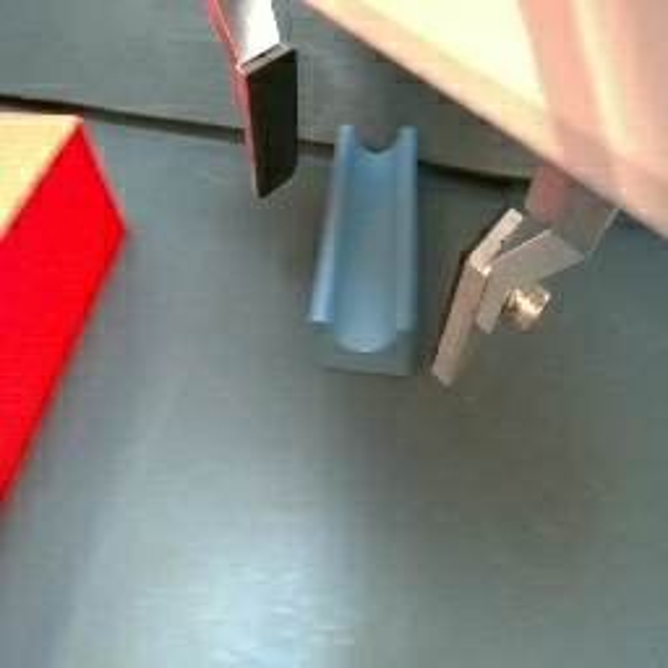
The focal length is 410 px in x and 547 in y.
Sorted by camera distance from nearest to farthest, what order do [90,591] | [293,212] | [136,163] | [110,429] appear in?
[90,591] → [110,429] → [293,212] → [136,163]

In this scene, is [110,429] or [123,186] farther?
[123,186]

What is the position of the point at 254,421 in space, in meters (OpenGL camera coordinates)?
(-0.028, -0.025, -0.160)

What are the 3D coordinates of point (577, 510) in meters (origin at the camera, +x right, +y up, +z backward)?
(0.086, -0.044, -0.138)

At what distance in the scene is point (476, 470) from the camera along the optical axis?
0.478 ft

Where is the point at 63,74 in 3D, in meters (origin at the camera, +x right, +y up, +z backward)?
(-0.173, 0.130, -0.267)

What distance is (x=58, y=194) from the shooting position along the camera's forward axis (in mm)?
169

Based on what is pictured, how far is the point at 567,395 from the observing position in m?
0.16

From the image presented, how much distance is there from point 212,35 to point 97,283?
128mm

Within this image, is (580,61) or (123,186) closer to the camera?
(580,61)

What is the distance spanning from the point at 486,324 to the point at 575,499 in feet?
0.22

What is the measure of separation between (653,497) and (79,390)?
21.9 centimetres

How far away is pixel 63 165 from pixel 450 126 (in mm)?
183

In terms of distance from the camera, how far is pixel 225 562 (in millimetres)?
136

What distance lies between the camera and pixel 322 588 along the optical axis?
0.13 m

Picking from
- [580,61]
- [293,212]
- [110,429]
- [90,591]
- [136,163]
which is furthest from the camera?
[136,163]

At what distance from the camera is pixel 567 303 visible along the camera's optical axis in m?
0.18

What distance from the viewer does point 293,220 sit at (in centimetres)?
21.3

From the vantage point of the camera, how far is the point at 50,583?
0.443ft

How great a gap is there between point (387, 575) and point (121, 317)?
144mm

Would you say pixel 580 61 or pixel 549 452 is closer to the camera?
pixel 580 61

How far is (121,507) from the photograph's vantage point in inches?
5.75

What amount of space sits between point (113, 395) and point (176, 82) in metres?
0.16
